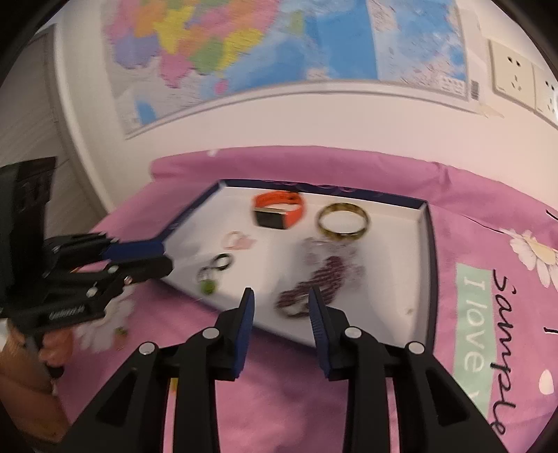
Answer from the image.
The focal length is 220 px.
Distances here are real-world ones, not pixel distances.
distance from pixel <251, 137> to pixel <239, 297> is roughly 31.1cm
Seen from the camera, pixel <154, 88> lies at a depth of 36.7cm.
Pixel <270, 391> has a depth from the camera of 12.5cm.
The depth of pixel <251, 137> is 37.2cm.
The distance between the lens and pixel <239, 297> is 19.0cm.
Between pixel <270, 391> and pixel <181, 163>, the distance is 52.0cm.
